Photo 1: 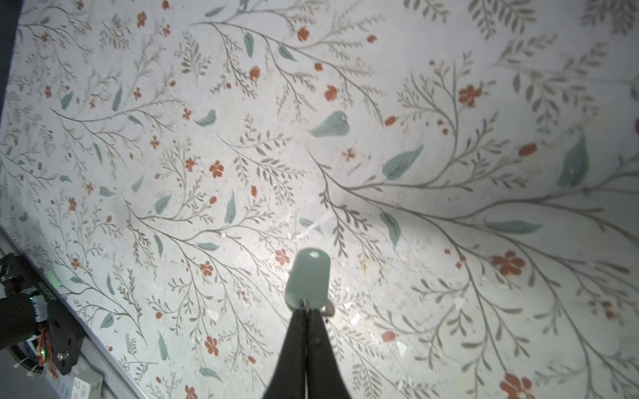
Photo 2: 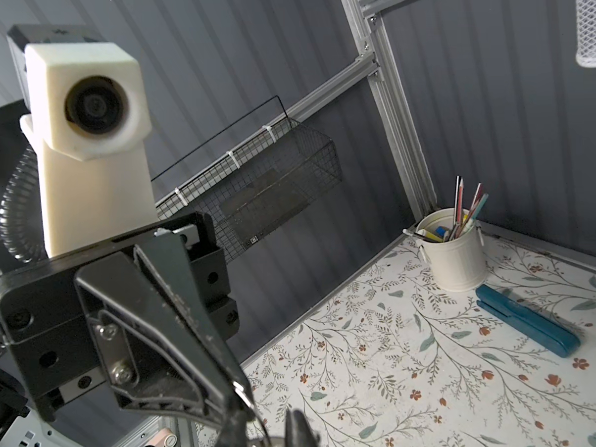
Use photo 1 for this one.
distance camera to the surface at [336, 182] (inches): 7.2
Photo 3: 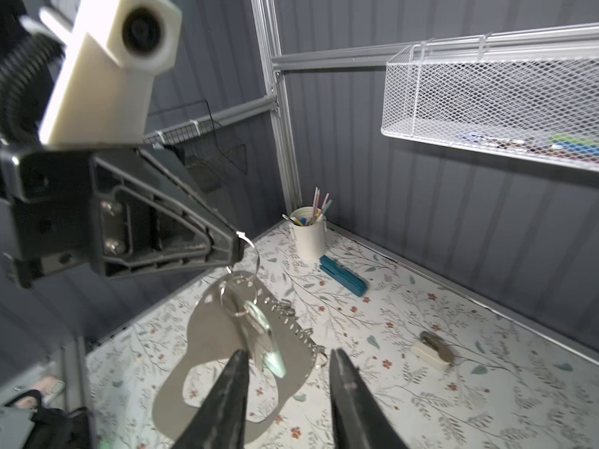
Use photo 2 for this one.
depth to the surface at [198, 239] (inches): 7.1
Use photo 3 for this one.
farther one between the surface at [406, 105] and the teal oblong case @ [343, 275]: teal oblong case @ [343, 275]
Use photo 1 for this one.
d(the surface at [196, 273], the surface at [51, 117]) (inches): 13.2
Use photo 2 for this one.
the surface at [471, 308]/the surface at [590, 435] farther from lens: surface at [471, 308]
